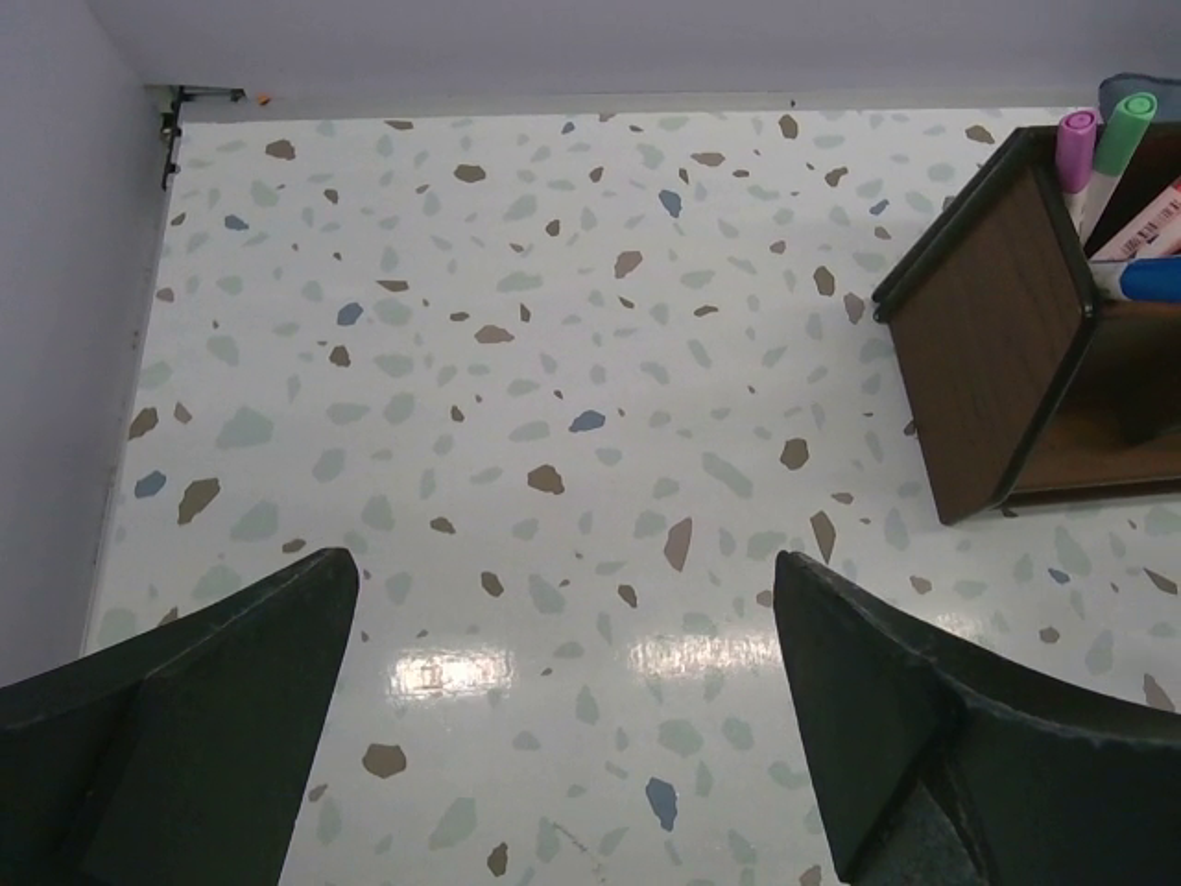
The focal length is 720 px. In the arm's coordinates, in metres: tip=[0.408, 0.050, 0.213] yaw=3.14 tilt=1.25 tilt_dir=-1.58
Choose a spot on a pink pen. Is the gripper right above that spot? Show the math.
Pink pen: pixel (1076, 130)
Spot straight below the gripper: (569, 675)
Error right in the image: about 0.185 m
Error up in the image: about 0.176 m
Image right, in the arm's axes = (cos(yaw), sin(yaw)) = (cos(3.14), sin(3.14)) = (-1.000, 0.002)
Image up, in the arm's axes = (-sin(yaw), cos(yaw)) = (-0.002, -1.000)
Move = error right * image right + error up * image up = 0.185 * (-1.000, 0.002) + 0.176 * (-0.002, -1.000) = (-0.185, -0.176) m
New position = tip + move = (0.408, 0.050) + (-0.185, -0.176) = (0.223, -0.126) m
Distance to move = sqrt((-0.185)^2 + (-0.176)^2) = 0.255 m
Lined up (within 0.02 m)? 0.255 >= 0.02, so no
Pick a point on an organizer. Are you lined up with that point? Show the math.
Organizer: pixel (1043, 386)
Spot straight below the gripper: (569, 675)
Error right in the image: about 0.189 m
Error up in the image: about 0.100 m
Image right, in the arm's axes = (cos(yaw), sin(yaw)) = (cos(3.14), sin(3.14)) = (-1.000, 0.002)
Image up, in the arm's axes = (-sin(yaw), cos(yaw)) = (-0.002, -1.000)
Move = error right * image right + error up * image up = 0.189 * (-1.000, 0.002) + 0.100 * (-0.002, -1.000) = (-0.189, -0.100) m
New position = tip + move = (0.408, 0.050) + (-0.189, -0.100) = (0.219, -0.050) m
Distance to move = sqrt((-0.189)^2 + (-0.100)^2) = 0.214 m
Lined up (within 0.02 m)? 0.214 >= 0.02, so no
